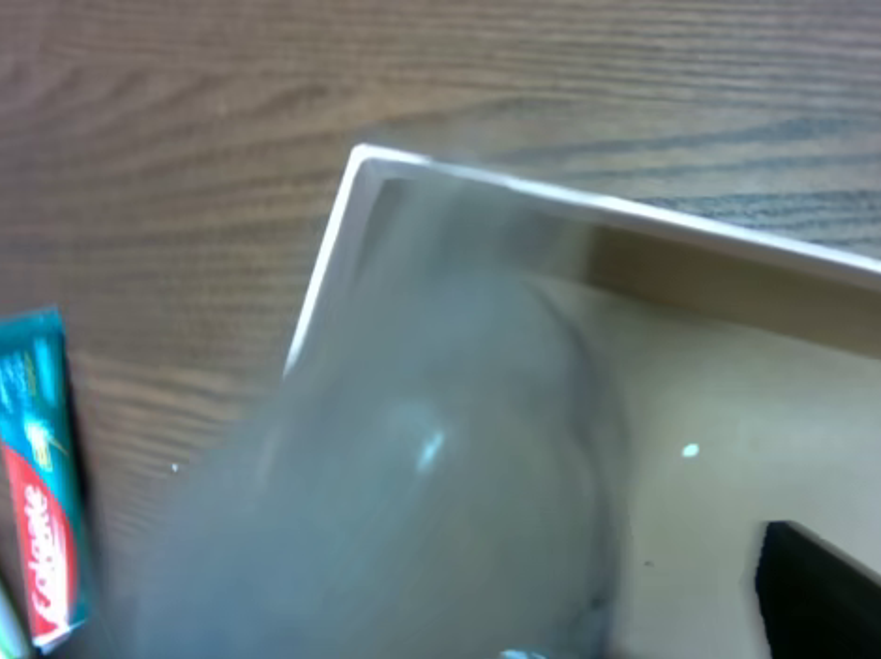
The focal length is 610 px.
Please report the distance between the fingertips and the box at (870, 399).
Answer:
Around 14.6 centimeters, I'd say.
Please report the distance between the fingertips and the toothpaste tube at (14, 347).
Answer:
Around 24.4 centimeters, I'd say.
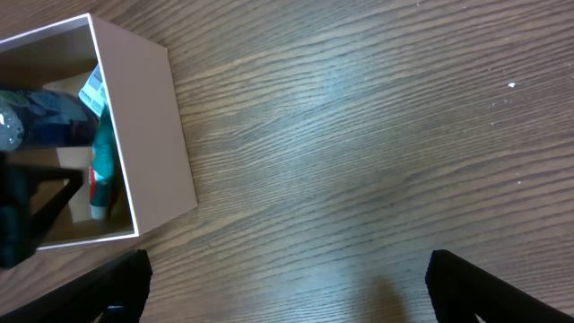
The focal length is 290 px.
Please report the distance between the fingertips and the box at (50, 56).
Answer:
Around 33.9 centimeters, I'd say.
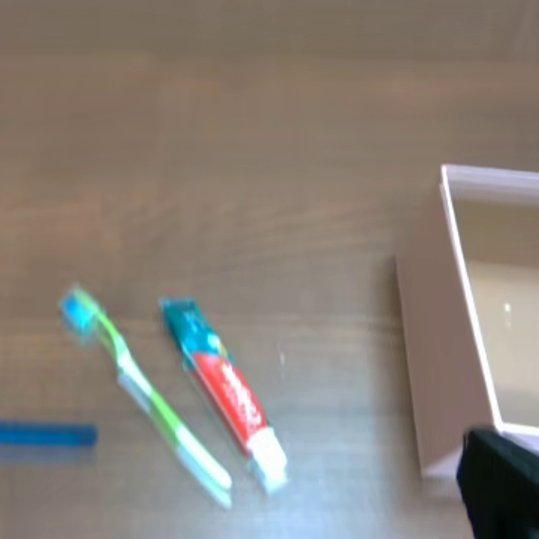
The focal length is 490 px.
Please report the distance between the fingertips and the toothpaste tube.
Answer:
Around 24.9 centimeters, I'd say.
